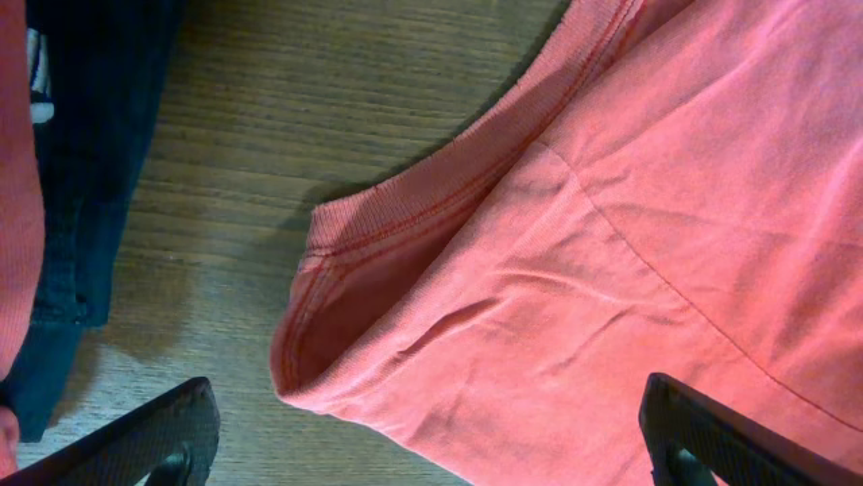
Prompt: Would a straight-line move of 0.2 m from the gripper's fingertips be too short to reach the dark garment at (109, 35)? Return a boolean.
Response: false

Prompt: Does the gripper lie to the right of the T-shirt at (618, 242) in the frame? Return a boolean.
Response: false

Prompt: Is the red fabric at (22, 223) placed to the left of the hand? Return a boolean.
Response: true

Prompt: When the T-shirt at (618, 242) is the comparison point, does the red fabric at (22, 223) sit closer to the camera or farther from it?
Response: closer

